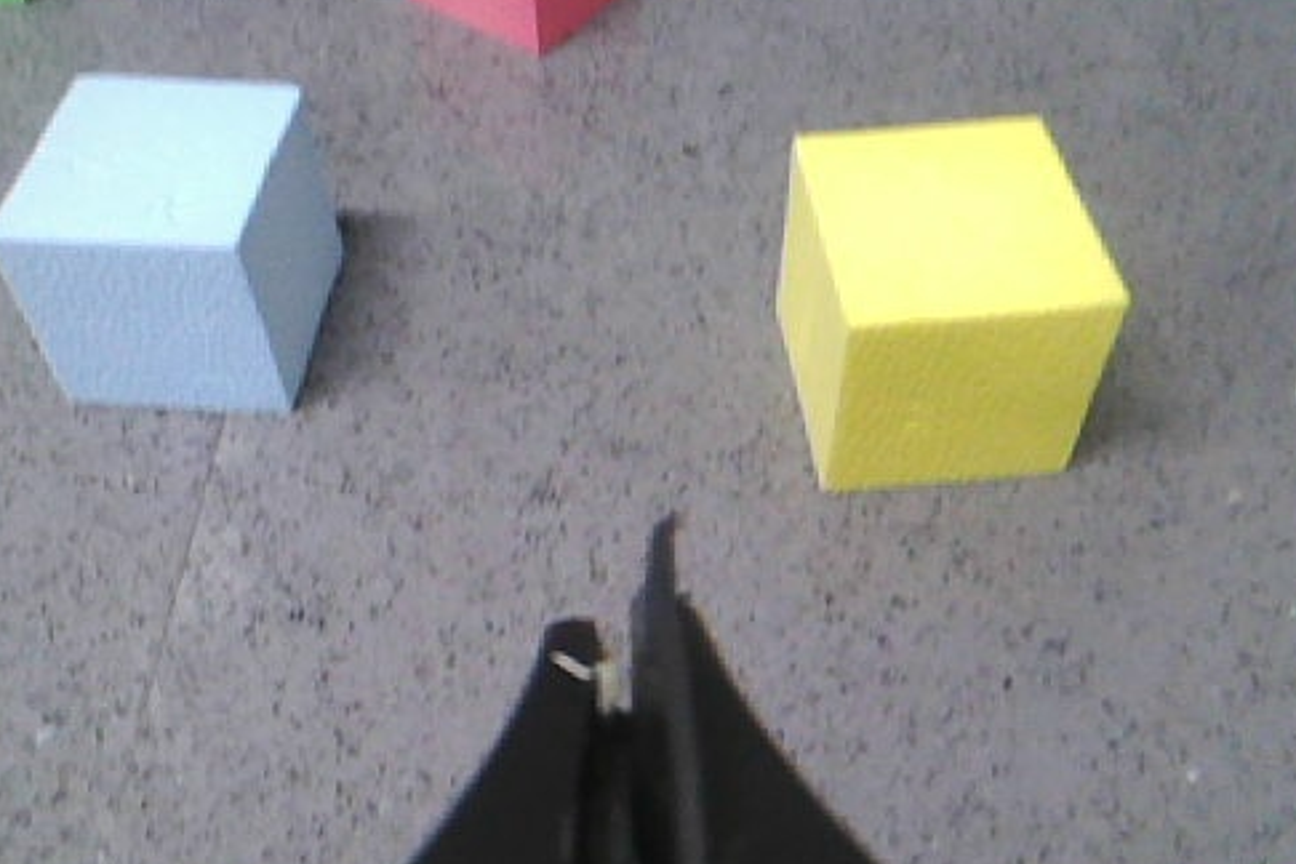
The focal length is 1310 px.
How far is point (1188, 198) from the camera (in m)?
0.38
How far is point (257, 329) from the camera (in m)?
0.32
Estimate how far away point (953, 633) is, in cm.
29.1
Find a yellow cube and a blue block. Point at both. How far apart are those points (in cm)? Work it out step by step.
Yellow cube: pixel (950, 294), depth ≈ 27.8 cm
Blue block: pixel (164, 238), depth ≈ 30.1 cm
Difference in the image plane ≈ 17.4 cm
Depth difference = 30.1 − 27.8 = 2.3 cm
Straight-line distance = √(difference in the image plane² + depth difference²) = √(17.4² + 2.3²) = 17.6 cm
